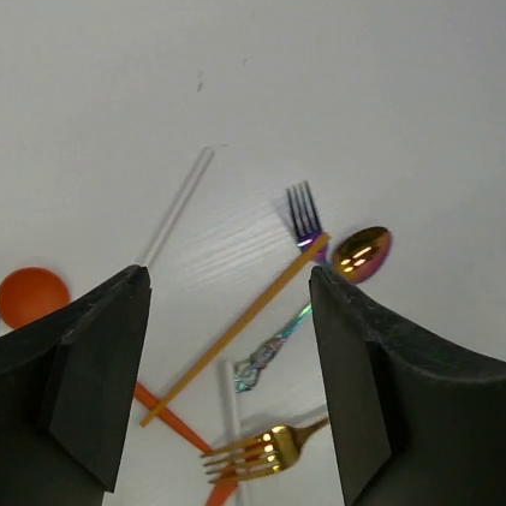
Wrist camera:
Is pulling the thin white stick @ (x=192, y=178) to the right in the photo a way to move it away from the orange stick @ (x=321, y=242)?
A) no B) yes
A

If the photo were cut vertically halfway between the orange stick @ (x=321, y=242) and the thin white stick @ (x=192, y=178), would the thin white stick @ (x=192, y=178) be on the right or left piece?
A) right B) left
B

